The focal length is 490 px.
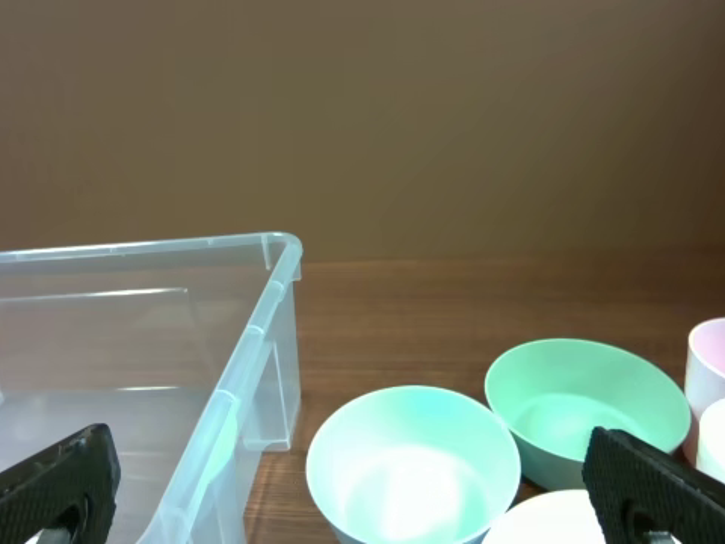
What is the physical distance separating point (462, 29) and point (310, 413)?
1.360 ft

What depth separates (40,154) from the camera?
2.011ft

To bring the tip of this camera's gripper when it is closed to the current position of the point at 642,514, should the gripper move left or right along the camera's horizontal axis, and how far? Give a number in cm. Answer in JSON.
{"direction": "right", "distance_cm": 4.5}

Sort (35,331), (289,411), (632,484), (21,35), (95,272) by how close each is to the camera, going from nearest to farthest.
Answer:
(632,484), (289,411), (95,272), (35,331), (21,35)

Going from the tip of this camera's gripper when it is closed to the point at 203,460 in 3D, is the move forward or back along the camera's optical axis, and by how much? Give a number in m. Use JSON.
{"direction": "forward", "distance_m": 0.087}

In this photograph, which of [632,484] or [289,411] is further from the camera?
[289,411]

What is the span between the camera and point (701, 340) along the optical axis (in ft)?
0.987

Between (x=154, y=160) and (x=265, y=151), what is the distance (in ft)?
0.463

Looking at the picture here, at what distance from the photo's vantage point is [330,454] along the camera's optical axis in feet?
0.976

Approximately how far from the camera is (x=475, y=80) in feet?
1.749

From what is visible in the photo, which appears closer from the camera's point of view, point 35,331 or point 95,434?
point 95,434

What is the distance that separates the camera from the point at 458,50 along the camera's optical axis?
1.711 feet

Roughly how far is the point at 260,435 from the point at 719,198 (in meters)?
0.577

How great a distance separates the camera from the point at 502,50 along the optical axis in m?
0.518

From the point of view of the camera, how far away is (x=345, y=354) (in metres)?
0.452

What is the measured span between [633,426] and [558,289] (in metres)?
0.214

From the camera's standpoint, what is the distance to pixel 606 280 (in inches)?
21.12

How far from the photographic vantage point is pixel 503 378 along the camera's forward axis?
1.150ft

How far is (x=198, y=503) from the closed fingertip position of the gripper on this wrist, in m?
0.102

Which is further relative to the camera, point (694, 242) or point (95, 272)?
point (694, 242)

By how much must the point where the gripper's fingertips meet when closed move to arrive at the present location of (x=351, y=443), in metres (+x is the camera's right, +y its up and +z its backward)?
(-0.007, -0.075, -0.218)

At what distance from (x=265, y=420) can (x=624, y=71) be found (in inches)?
19.79

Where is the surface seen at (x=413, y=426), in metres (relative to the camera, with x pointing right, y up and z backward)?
(0.034, -0.104, -0.330)

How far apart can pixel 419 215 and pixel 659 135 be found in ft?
0.927

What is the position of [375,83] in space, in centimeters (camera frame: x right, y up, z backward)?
(1.4, 20.9, -54.3)

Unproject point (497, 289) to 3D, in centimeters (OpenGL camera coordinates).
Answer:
(14.9, -1.9, -53.9)

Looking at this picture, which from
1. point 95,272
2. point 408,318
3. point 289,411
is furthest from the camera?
point 408,318
